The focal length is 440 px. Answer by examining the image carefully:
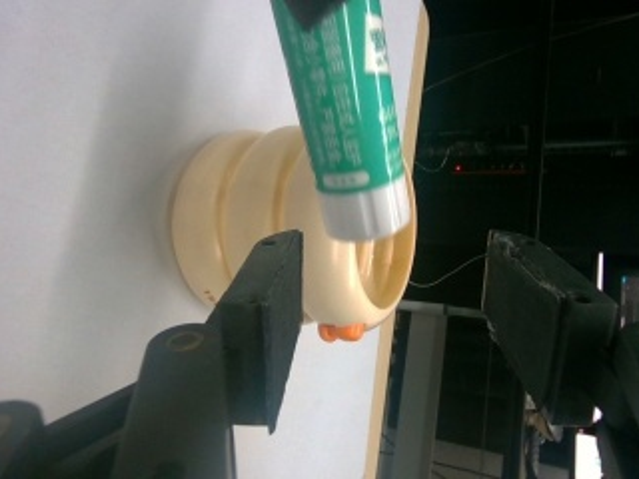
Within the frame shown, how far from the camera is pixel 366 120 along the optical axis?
101 mm

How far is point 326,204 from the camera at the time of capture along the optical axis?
0.114m

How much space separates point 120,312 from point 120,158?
6.8 centimetres

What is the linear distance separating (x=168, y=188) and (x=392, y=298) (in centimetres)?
12.5

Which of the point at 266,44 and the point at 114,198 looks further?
the point at 266,44

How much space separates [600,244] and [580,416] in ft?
5.524

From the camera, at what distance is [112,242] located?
19.6cm

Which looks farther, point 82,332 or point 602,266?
point 602,266

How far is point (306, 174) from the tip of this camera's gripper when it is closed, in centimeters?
7.6

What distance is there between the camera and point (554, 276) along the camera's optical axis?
77 millimetres

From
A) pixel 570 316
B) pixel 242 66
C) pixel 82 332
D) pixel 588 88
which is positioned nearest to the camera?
pixel 570 316

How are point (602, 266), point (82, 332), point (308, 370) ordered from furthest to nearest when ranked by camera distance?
point (602, 266)
point (308, 370)
point (82, 332)

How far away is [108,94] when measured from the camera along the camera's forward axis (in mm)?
191

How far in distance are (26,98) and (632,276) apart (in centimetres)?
168.7

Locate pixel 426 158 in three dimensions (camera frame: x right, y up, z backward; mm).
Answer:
(503, 380, -2005)

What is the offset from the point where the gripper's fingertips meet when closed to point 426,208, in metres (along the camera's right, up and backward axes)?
(0.455, 0.143, -1.775)

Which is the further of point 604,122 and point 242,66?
point 604,122

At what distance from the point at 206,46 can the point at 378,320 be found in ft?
0.556

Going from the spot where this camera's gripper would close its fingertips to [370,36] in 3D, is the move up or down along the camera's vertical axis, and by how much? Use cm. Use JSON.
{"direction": "up", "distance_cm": 5.1}

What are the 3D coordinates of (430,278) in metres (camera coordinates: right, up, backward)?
(0.465, -0.163, -1.786)

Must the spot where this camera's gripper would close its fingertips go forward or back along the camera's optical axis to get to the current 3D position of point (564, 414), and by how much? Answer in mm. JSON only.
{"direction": "back", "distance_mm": 39}

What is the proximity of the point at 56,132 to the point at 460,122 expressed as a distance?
166.9cm

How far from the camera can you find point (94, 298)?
0.190 metres

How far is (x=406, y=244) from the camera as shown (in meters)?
0.243

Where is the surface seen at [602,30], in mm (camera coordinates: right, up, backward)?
(1090, 807, -1579)

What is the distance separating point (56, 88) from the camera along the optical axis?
0.174m

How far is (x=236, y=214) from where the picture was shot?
0.191 m
